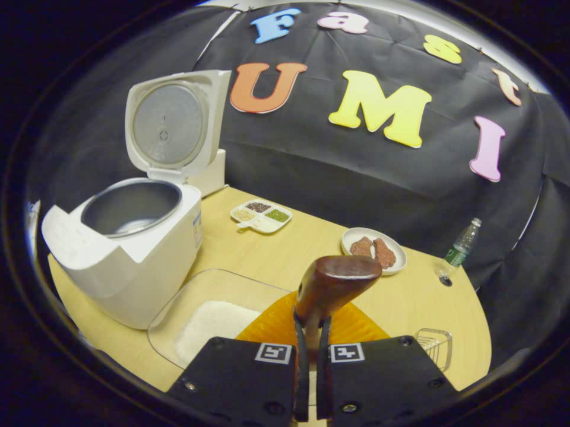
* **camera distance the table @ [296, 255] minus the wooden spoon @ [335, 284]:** 14.5 inches
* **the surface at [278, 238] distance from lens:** 19.4 inches
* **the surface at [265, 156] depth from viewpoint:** 28.1 inches
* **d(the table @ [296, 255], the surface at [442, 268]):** 17.6 inches
